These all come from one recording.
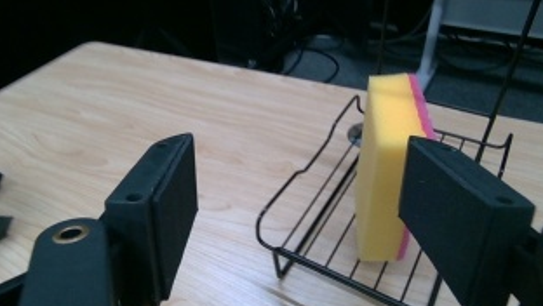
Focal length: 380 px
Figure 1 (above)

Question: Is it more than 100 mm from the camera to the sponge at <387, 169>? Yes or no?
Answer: Yes

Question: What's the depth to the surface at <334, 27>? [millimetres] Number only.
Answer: 1955

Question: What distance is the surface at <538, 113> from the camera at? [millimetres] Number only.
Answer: 1432

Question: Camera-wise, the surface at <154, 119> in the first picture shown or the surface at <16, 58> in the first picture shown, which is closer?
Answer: surface at <154, 119> in the first picture shown

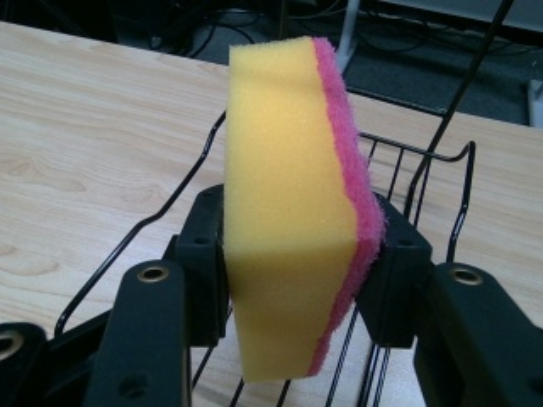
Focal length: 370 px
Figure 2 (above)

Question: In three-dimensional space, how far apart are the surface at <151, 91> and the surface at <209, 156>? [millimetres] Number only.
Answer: 103

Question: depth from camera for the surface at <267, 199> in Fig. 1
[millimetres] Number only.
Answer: 365

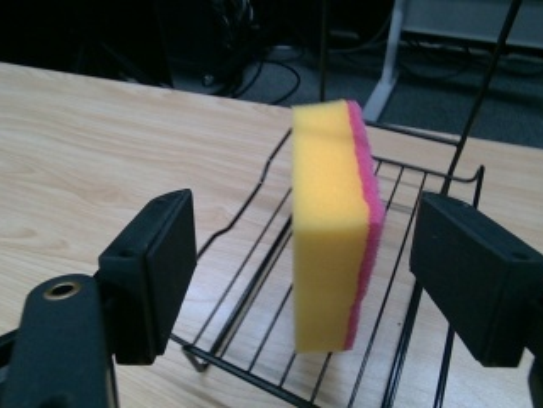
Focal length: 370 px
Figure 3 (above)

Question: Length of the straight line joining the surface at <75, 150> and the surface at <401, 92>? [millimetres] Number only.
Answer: 1461

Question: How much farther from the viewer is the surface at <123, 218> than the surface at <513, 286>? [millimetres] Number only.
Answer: 254

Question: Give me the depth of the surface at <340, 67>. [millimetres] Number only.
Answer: 1731

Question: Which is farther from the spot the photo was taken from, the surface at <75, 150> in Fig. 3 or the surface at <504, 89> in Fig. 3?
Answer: surface at <504, 89> in Fig. 3

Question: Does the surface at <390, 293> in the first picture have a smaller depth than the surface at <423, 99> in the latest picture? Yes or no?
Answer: Yes

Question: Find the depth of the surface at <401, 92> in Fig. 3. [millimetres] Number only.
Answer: 1568

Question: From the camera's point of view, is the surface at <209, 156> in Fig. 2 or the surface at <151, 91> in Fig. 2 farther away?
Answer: surface at <151, 91> in Fig. 2

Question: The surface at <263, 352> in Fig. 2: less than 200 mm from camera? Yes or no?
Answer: Yes

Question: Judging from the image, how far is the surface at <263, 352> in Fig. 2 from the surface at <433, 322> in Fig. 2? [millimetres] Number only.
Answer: 51

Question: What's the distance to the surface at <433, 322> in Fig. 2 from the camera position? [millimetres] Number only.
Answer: 70

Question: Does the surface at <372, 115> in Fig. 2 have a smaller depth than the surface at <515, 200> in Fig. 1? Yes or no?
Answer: No

